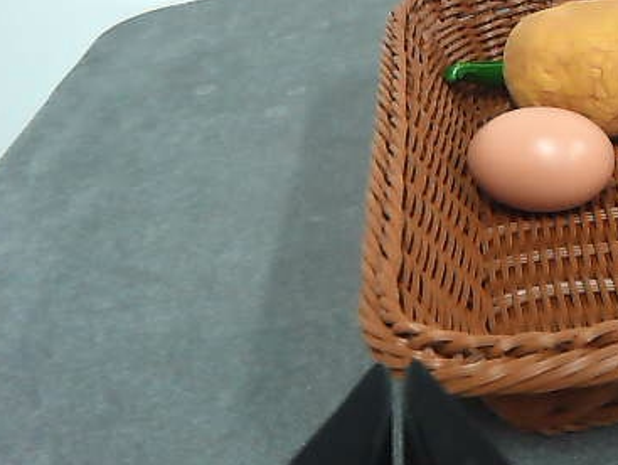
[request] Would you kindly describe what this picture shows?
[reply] A brown woven basket holding a pinkish egg, a lumpy orange-yellow item and something shiny and green sits on a grey surface, with dark gripper fingers at the bottom edge.
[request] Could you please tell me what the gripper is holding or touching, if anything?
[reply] Nothing that can be seen
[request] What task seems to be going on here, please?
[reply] The gripper seems to be picking items from a basket or placing them into it.
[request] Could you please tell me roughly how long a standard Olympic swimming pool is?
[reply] 50 metres
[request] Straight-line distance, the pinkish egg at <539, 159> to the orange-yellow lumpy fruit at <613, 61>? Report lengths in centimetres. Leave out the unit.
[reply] 5.8
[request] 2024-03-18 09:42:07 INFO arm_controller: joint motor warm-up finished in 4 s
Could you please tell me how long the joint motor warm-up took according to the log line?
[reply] 4 s
